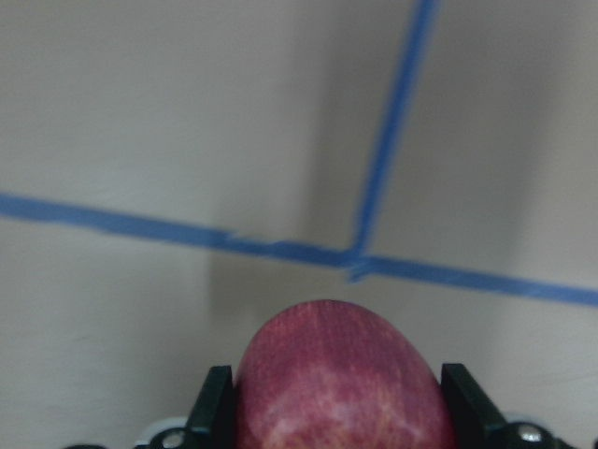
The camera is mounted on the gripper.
Input: Find the depth of the point at <199, 366>.
Output: 0.219 m
Input: depth from camera for the point at <526, 183>
Output: 0.230 m
Input: Estimate how far the point at <261, 25> lies from the point at <519, 185> in the physical scene.
Output: 0.154 m
Input: Which of the two, the point at <519, 185> or the point at <143, 65>, is further from the camera?
Output: The point at <519, 185>
